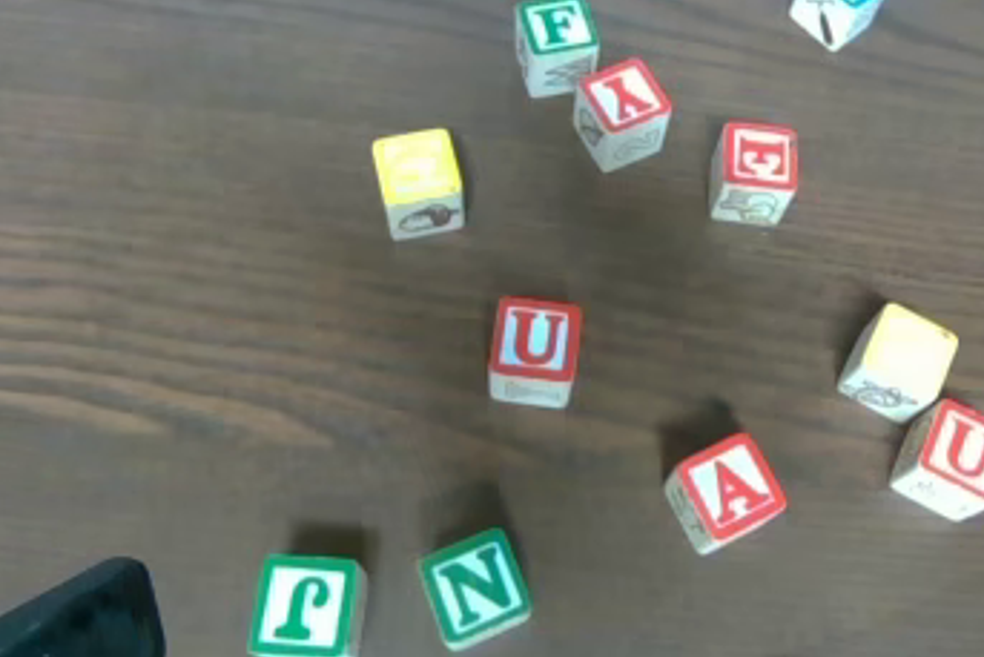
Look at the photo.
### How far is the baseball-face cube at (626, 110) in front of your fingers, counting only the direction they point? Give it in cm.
30.2

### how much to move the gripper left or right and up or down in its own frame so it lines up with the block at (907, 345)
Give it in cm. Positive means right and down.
[11.6, 10.1]

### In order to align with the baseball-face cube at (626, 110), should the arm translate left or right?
right

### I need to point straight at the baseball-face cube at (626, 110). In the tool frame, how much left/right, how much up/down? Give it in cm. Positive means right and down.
[1.1, 3.1]

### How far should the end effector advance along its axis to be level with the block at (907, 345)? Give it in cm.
23.2

